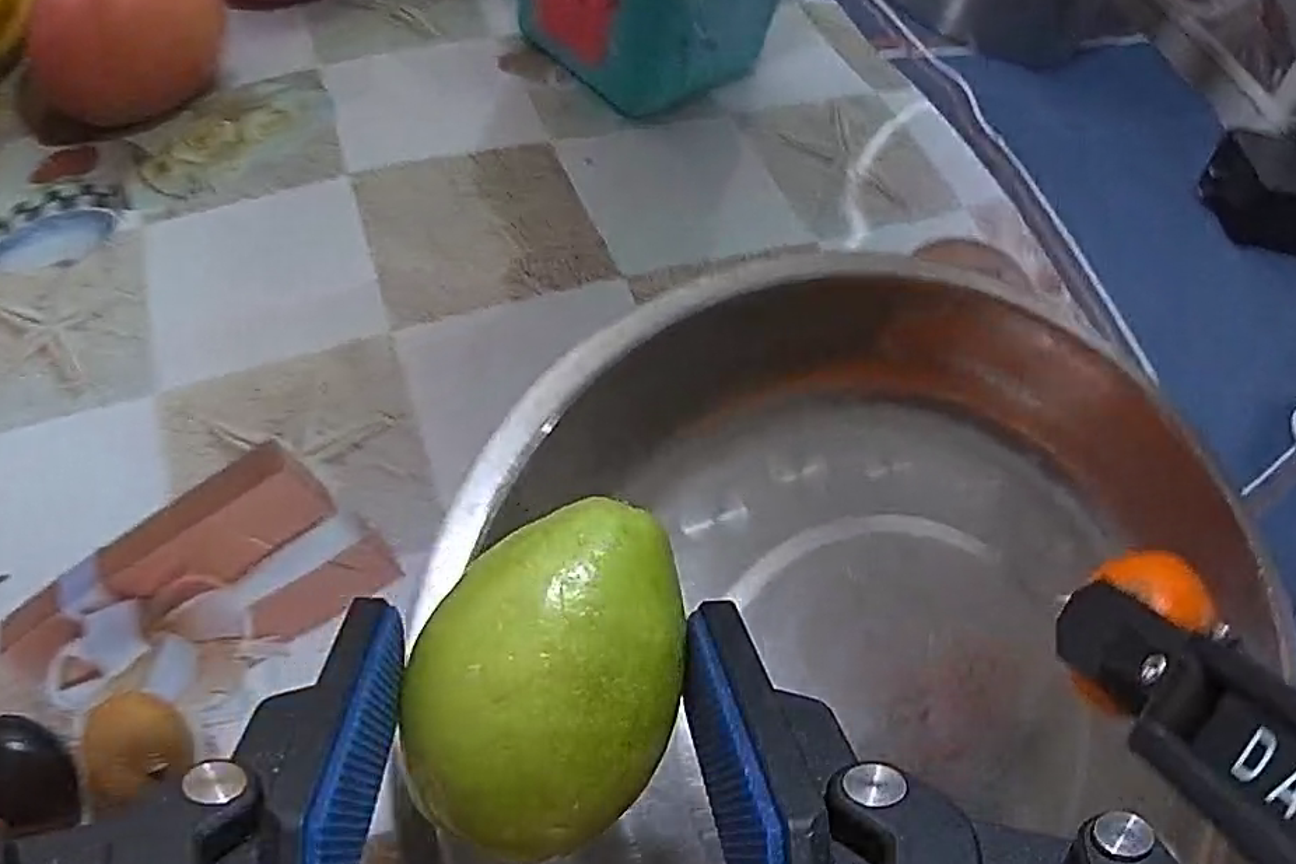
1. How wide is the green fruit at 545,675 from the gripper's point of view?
Looks like 36 millimeters.
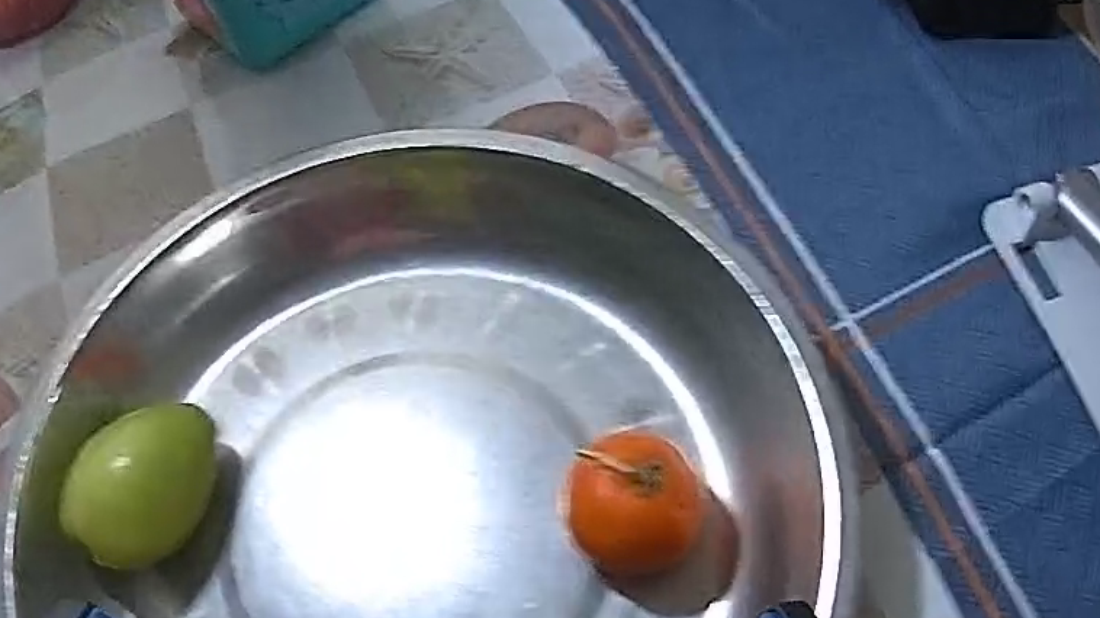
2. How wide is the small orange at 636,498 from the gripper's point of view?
Looks like 36 millimeters.
